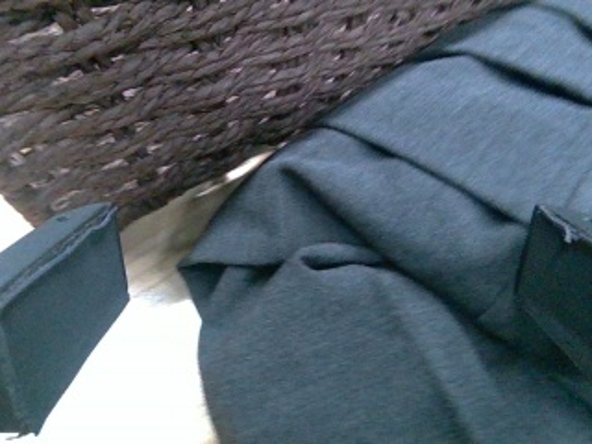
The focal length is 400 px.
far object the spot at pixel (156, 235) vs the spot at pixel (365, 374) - the spot at pixel (156, 235)
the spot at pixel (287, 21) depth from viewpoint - 11.5 cm
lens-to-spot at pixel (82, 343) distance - 7.2 cm
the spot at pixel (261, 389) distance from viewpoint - 11.3 cm
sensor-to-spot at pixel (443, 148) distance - 12.3 cm
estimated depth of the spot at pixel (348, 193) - 11.9 cm
